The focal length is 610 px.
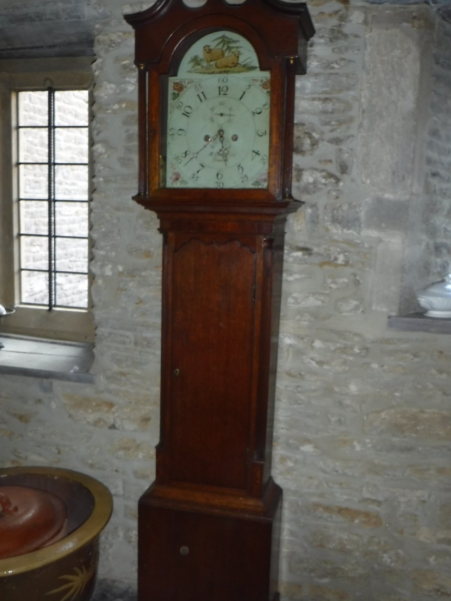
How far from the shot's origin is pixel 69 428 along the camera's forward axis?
2715mm

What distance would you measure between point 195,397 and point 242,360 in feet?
0.76

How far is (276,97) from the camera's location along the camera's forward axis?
2014mm

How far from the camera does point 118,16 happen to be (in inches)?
96.3

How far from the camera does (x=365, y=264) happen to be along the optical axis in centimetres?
233

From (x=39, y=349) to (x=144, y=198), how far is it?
4.07ft

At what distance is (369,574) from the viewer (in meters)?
2.46

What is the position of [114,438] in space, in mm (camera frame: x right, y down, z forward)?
(-486, 606, 2662)

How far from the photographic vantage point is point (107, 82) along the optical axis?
2495 mm

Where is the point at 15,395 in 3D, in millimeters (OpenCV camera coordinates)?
(-956, 431, 2768)

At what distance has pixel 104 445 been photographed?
2679 mm

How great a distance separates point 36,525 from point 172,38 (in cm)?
173

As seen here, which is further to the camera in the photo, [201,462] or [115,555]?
[115,555]

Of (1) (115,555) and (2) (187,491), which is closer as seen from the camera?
(2) (187,491)

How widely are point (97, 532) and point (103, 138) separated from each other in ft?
5.04

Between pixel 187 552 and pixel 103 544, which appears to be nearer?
pixel 187 552

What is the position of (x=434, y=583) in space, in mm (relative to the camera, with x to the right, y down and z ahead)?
(836, 1134, 2405)

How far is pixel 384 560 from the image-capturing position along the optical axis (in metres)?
2.44

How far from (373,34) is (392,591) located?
2.16 m

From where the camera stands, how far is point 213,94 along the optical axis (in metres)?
2.09

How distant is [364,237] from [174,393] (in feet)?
3.04
